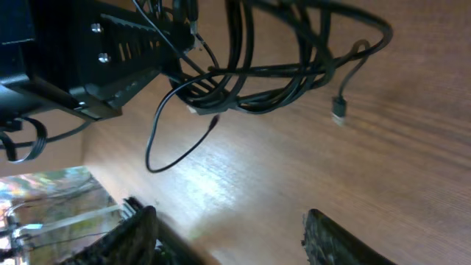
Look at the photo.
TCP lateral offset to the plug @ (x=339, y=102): 12 centimeters to the right
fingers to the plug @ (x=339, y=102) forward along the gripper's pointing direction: 18 centimeters
